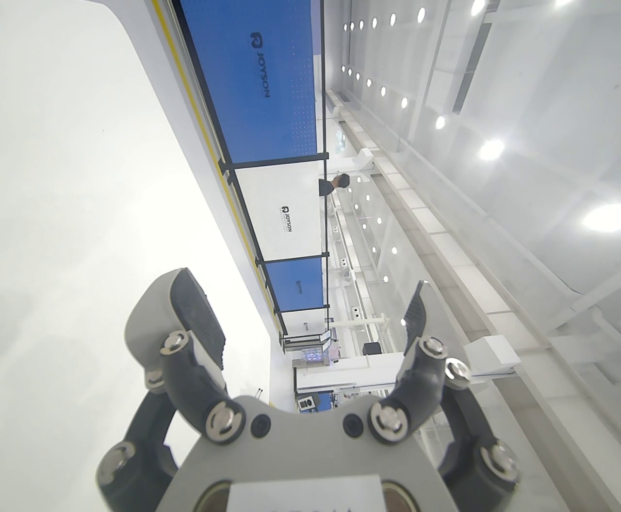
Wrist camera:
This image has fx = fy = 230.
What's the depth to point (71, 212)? 20 centimetres
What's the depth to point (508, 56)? 237 centimetres
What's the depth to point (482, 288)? 305 centimetres
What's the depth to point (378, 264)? 558 centimetres
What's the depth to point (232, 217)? 246 centimetres
